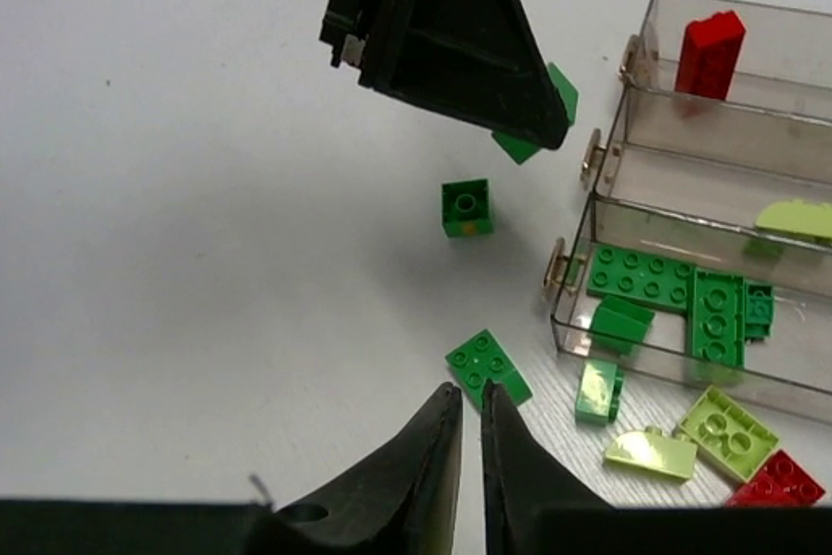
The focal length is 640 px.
If a pointer landed on the green brick @ (601, 384) when it was meant for the dark green lego @ (463, 198), which direction would correct it, left or right?
Answer:
left
Is nudging the green brick @ (601, 384) to the left in the camera frame the way to close the gap between it and the gripper?
Answer:
yes
In top-left-origin pixel coordinates, is the y of the green brick @ (601, 384) minus the y of the dark green lego @ (463, 198) positive or negative?
Answer:
positive
